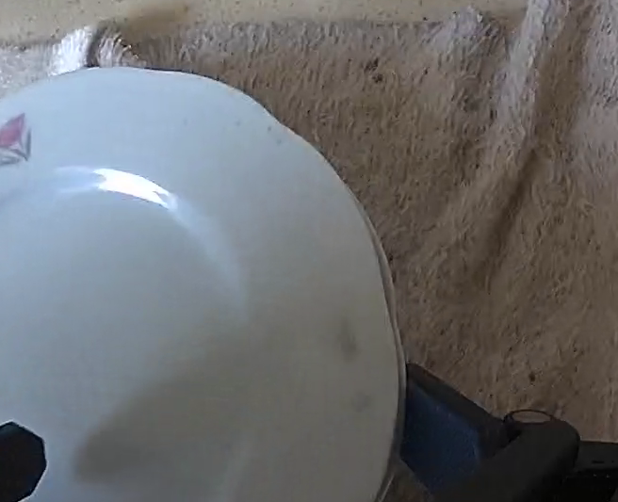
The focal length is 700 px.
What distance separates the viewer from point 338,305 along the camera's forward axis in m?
0.13

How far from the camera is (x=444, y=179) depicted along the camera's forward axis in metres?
0.18

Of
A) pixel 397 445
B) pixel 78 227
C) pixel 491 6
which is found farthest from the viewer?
pixel 491 6

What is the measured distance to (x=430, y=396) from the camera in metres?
0.11

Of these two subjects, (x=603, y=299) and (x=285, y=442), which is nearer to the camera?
(x=285, y=442)

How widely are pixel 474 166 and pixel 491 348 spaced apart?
4.9 centimetres

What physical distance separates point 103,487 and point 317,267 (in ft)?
0.22

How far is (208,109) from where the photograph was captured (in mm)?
149

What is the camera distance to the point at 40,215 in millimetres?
165

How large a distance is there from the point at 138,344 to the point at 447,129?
0.10 metres

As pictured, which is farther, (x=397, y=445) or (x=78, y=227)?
(x=78, y=227)

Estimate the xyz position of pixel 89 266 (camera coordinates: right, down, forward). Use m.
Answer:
(-0.051, 0.004, 0.158)

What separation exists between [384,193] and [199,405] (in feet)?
0.25

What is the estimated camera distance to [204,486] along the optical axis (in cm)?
13.4

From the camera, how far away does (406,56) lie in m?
0.20

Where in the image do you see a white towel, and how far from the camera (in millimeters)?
(489, 168), 173 millimeters

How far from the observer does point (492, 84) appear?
7.48 inches

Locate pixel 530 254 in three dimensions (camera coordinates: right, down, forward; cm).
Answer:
(5.5, 0.1, 16.7)
